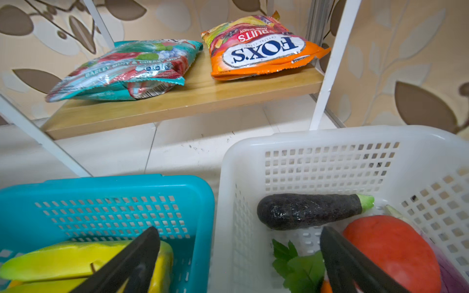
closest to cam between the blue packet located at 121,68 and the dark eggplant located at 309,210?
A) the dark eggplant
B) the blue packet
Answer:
B
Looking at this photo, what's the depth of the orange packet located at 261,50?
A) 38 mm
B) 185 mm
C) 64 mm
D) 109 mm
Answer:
B
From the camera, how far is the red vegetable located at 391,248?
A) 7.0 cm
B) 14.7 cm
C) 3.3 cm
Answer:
B
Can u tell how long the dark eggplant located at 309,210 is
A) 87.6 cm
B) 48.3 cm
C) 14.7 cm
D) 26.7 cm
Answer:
C
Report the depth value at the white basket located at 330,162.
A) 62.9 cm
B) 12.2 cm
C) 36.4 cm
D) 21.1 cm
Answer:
D
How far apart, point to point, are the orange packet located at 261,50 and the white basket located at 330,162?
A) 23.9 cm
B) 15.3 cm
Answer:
B
